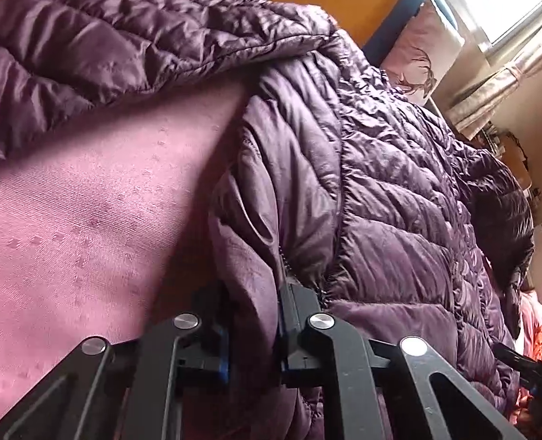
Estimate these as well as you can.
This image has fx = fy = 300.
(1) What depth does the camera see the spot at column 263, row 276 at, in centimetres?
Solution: Around 9.7 cm.
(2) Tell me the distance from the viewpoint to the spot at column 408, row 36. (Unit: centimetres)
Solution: Around 86.4 cm.
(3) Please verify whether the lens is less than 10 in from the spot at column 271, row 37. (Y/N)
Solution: Y.
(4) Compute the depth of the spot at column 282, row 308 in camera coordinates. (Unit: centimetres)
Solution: Around 9.3 cm.
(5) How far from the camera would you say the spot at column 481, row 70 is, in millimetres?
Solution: Around 1382 mm.
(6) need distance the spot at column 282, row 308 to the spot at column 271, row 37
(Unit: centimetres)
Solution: Around 17.0 cm.
